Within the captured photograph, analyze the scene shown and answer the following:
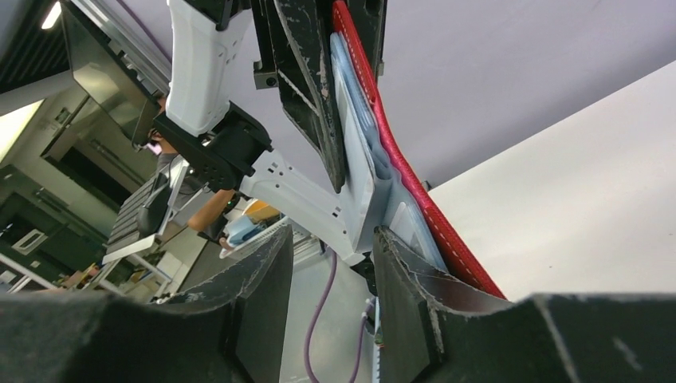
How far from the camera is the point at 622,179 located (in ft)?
1.527

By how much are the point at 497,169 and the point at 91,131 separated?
17.896ft

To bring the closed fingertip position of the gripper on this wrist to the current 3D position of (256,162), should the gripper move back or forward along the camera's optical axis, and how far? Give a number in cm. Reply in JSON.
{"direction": "forward", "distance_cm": 30.6}

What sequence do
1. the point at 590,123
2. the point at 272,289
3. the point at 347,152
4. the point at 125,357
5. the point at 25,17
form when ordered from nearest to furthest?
the point at 125,357
the point at 272,289
the point at 347,152
the point at 590,123
the point at 25,17

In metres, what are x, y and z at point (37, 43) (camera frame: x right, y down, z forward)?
(-2.923, -1.460, 3.351)

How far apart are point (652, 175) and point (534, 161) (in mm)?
174

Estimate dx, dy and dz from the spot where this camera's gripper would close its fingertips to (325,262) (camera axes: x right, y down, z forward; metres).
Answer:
(-0.024, 0.149, 0.676)

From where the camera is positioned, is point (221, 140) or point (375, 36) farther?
point (221, 140)

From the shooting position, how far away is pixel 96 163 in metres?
4.743

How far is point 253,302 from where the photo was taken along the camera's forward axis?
0.239ft

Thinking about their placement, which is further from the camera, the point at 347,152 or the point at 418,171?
the point at 418,171

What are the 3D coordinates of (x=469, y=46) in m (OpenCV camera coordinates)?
(0.239, -0.263, 0.617)

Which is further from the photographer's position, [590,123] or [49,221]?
[49,221]

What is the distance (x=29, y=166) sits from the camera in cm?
448.6

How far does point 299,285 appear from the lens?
0.832 meters

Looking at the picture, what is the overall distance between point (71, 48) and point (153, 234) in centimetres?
39.7

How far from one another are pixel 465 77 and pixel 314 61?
0.580 meters

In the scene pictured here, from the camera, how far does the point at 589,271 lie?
1.343 ft

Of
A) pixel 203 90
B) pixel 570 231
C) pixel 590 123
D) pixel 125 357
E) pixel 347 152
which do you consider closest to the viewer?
pixel 125 357

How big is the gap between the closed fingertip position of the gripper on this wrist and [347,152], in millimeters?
35

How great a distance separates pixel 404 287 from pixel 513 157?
2.134 ft

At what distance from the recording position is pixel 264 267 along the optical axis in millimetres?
96

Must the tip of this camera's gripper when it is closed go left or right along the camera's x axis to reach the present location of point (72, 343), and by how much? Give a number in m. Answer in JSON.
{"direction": "left", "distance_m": 0.023}

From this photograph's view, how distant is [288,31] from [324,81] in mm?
27

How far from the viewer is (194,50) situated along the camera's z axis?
321mm

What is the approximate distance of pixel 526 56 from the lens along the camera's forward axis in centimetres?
61.3

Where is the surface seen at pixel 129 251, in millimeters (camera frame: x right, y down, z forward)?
(-400, 114, 662)
